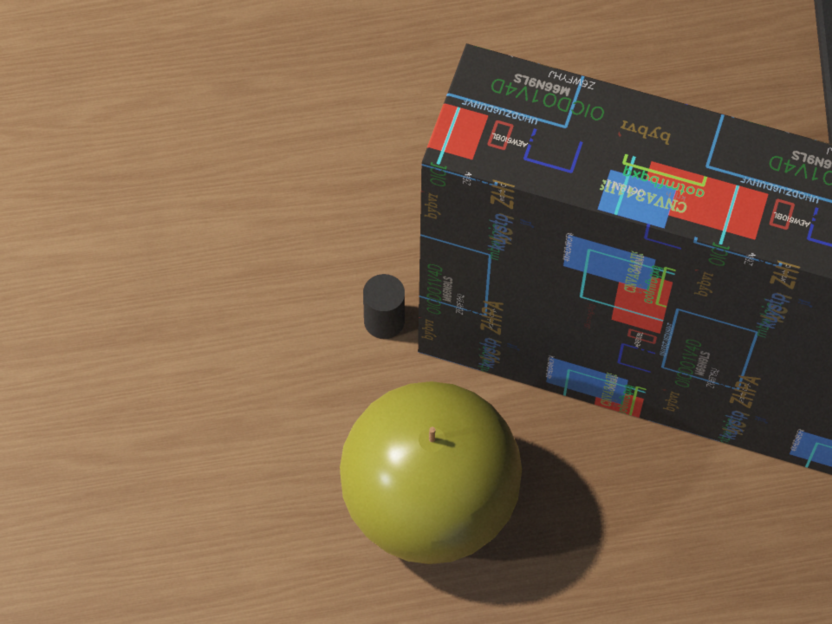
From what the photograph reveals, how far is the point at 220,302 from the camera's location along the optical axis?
99.7 cm

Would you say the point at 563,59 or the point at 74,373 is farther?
the point at 563,59

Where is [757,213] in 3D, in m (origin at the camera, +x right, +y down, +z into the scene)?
(0.130, -0.038, 0.823)

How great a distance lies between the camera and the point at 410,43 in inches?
41.80

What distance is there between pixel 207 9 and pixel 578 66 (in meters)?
0.186

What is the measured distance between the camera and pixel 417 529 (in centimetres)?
89.0

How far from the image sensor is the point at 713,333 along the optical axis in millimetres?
879

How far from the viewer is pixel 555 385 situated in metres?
0.970

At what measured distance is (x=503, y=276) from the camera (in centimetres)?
89.4

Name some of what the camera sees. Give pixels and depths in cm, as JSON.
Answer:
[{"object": "cap", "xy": [384, 306], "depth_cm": 96.5}]

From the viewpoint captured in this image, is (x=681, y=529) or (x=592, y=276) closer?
(x=592, y=276)

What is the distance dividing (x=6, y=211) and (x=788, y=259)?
1.287 ft

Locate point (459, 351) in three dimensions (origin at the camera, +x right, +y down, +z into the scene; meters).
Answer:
(0.020, 0.018, 0.971)

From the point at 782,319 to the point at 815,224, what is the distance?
0.048 meters

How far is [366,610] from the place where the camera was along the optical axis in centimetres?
93.1

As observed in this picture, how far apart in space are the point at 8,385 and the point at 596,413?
26.7cm

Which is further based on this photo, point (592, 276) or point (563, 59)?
point (563, 59)

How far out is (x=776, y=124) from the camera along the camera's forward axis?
1.043m
